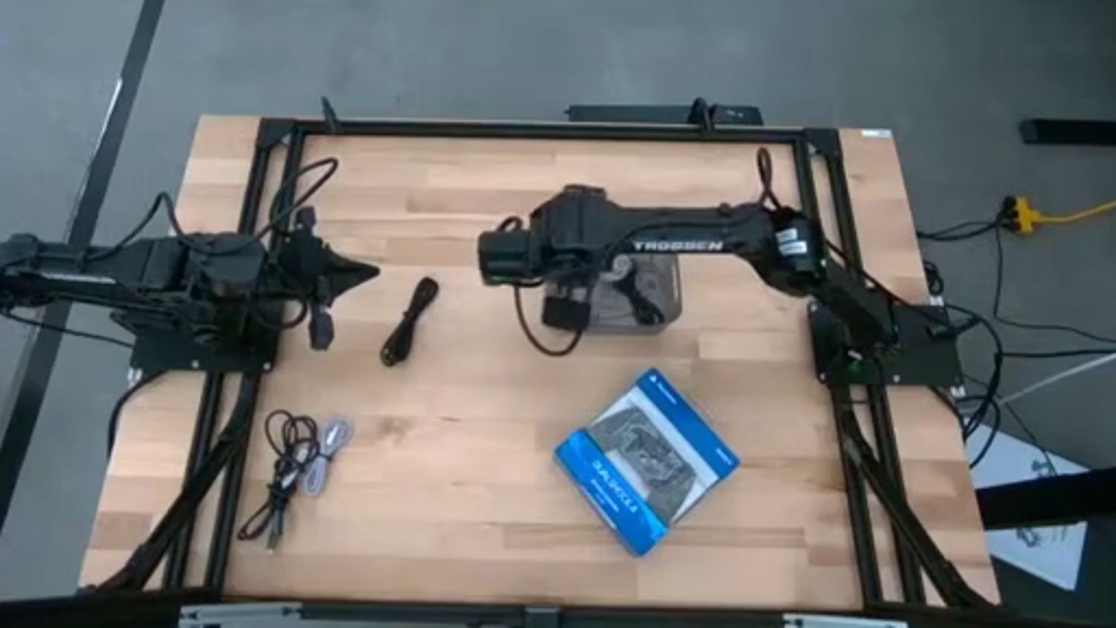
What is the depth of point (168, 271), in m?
0.788
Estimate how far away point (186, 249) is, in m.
0.807
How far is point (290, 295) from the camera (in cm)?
85.3
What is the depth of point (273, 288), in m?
0.829
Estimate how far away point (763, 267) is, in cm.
71.8
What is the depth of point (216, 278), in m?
0.748
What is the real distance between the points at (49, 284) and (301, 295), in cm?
32.7
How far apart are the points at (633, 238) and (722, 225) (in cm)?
9.0
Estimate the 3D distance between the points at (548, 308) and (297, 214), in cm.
34.1
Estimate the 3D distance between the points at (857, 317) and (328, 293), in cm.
66.4
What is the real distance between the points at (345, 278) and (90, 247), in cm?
29.2
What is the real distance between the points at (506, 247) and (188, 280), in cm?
36.1
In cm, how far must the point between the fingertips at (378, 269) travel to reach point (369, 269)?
1.6
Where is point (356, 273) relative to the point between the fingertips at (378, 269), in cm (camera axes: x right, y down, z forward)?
-2.2, 0.5, -2.7
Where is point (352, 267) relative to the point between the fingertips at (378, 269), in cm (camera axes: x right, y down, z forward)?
-2.8, -0.4, -2.4
